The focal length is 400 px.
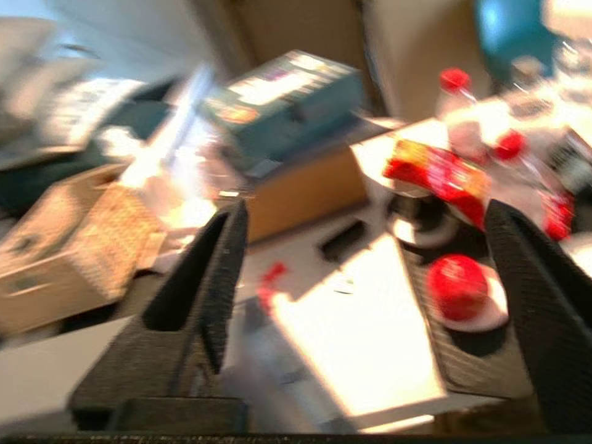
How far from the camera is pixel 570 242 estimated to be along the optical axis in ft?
1.628

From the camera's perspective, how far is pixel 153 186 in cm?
86.1

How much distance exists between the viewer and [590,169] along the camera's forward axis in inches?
21.36

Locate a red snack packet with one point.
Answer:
(438,176)

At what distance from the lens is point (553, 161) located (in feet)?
1.784

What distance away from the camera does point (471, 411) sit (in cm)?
43.5
